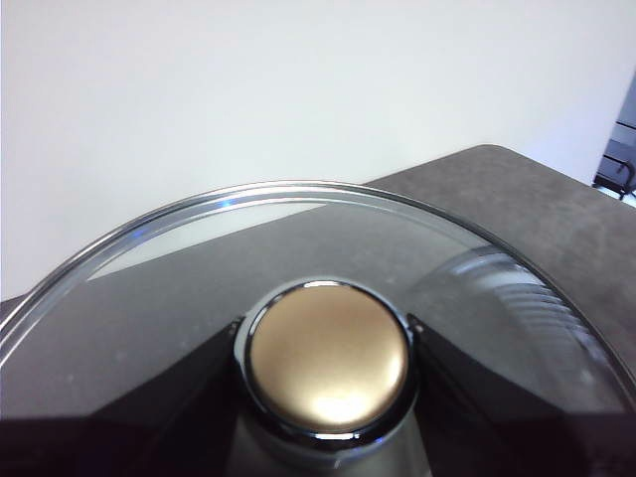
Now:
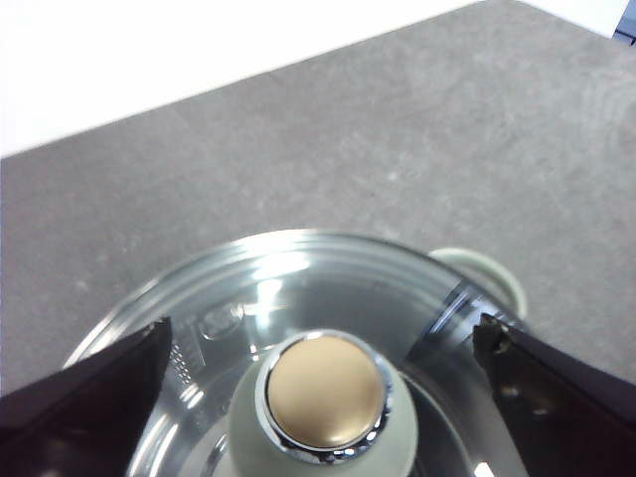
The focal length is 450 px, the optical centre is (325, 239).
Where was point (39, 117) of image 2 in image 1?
hidden
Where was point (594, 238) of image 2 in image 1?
hidden
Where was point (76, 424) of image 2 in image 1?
on the gripper
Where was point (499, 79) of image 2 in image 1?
[477, 210]
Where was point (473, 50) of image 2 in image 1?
[460, 187]
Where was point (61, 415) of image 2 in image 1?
on the gripper
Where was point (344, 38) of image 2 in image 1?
[364, 179]
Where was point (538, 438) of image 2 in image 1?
on the gripper
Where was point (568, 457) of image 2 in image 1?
on the gripper
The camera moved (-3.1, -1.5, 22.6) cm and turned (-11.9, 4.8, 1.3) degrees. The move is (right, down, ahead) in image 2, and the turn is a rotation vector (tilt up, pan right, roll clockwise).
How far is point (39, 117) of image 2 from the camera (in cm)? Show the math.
Same point in image 1: hidden, so can't triangulate
Depth by eye: about 52.1 cm
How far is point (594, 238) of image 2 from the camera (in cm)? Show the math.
Same point in image 1: hidden, so can't triangulate
Depth by eye: about 46.2 cm
